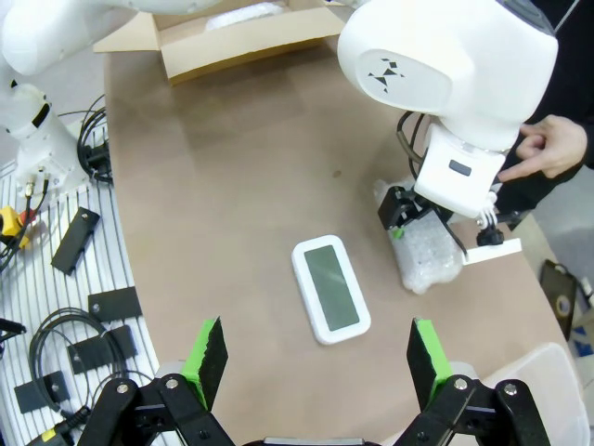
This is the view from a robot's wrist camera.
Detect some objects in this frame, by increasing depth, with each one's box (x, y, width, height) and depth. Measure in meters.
- white plastic bin: [450, 343, 140, 103], 0.350 m
- white digital display device: [291, 235, 79, 110], 0.407 m
- bubble wrap package: [374, 178, 88, 117], 0.436 m
- black rectangular plate: [14, 371, 56, 42], 0.470 m
- cardboard box: [95, 0, 249, 85], 0.513 m
- black rectangular plate: [68, 325, 68, 49], 0.530 m
- black rectangular plate: [88, 287, 54, 34], 0.572 m
- black rectangular plate: [51, 207, 49, 68], 0.613 m
- bubble wrap package: [205, 2, 78, 29], 0.744 m
- black rectangular plate: [540, 260, 38, 79], 1.371 m

